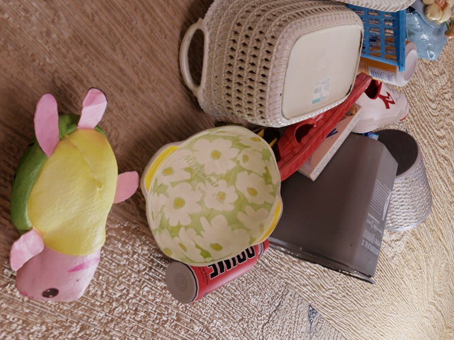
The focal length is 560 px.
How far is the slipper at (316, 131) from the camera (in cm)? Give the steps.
Edge pixels: (369, 76), (280, 179)
Physical span parallel to the image plane ~ 21.6 cm
Span in pixels = sqrt((369 - 280)**2 + (179 - 76)**2) = 136 px
Distance = focal length * physical span / span in pixels = 560 * 21.6 / 136 = 88.9 cm
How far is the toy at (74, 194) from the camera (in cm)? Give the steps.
Edge pixels: (102, 91), (37, 299)
Physical span parallel to the image plane ~ 22.2 cm
Span in pixels = sqrt((102 - 37)**2 + (299 - 91)**2) = 218 px
Distance = focal length * physical span / span in pixels = 560 * 22.2 / 218 = 57.0 cm
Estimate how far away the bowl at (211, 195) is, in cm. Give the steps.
Edge pixels: (140, 189), (280, 189)
Physical span parallel to the image plane ~ 18.4 cm
Span in pixels = 280 - 140 = 140 px
Distance = focal length * physical span / span in pixels = 560 * 18.4 / 140 = 73.6 cm
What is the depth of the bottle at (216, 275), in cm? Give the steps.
Edge pixels: (165, 272), (267, 249)
Physical span parallel to the image plane ~ 15.1 cm
Span in pixels = sqrt((267 - 165)**2 + (272 - 249)**2) = 105 px
Distance = focal length * physical span / span in pixels = 560 * 15.1 / 105 = 80.5 cm
